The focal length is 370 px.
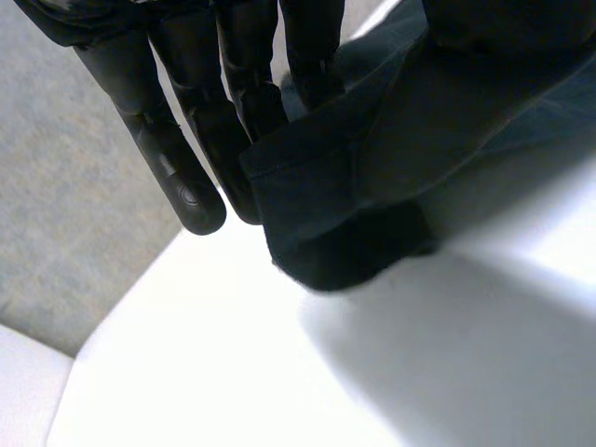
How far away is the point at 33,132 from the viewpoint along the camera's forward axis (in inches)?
21.75

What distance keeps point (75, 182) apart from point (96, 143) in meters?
0.072

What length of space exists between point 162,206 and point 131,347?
0.811 feet

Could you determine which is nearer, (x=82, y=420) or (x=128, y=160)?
(x=82, y=420)

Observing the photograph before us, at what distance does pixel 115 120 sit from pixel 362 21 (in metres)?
0.489

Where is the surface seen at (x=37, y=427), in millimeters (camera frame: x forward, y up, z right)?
(502, -279, -361)

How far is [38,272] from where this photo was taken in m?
0.600

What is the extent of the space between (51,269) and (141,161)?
234 mm

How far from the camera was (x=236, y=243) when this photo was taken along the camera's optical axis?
19.49 inches

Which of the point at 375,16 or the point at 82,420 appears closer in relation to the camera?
the point at 82,420

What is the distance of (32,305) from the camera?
60.9 cm

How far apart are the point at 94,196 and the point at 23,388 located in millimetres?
304

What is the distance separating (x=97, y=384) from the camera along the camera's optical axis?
514 millimetres

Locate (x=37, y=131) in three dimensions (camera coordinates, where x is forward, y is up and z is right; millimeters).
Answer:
(554, 145, -399)

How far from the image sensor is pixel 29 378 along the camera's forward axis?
55.2cm

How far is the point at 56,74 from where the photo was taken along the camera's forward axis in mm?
545

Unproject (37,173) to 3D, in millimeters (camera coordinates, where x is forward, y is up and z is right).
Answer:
(567, 83, -409)

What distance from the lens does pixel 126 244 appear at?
641 millimetres

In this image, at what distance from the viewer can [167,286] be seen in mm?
562

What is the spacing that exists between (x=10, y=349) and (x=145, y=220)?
11.12 inches
